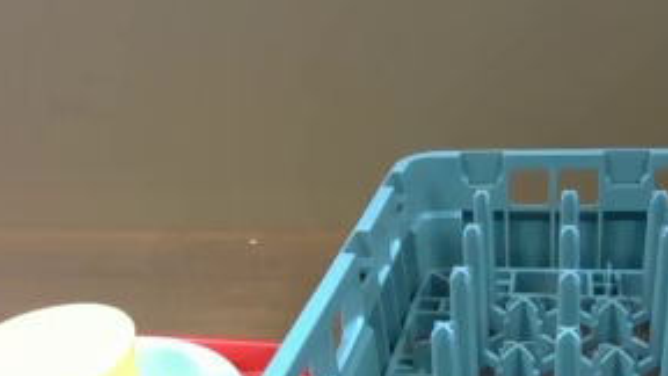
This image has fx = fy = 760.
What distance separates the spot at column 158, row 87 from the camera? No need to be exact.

67 cm

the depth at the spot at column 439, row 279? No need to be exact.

50 cm

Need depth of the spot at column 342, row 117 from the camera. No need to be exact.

63 cm

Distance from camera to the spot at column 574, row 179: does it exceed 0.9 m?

no

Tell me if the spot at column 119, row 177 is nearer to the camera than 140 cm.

yes

